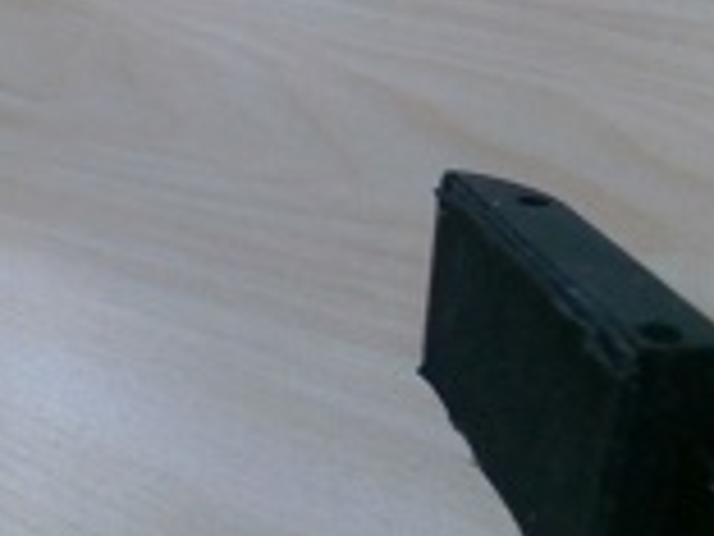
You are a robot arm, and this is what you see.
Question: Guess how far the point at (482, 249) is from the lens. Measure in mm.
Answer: 95 mm.

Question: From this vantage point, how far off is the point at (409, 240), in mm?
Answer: 192 mm.

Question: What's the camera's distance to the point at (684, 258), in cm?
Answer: 18.8 cm.

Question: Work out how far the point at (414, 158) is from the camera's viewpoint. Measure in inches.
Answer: 7.9 in.

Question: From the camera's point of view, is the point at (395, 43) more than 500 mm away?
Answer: Nope.

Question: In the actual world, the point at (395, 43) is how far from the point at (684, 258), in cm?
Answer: 7.2 cm.

